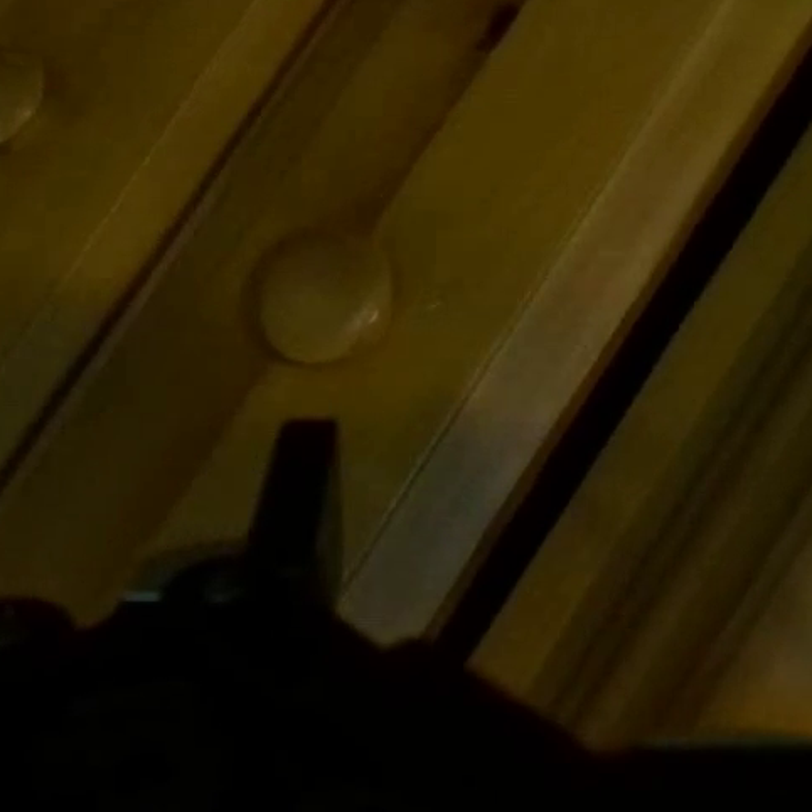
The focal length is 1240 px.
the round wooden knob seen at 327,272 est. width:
1.7 inches
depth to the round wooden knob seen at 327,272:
14.8 inches
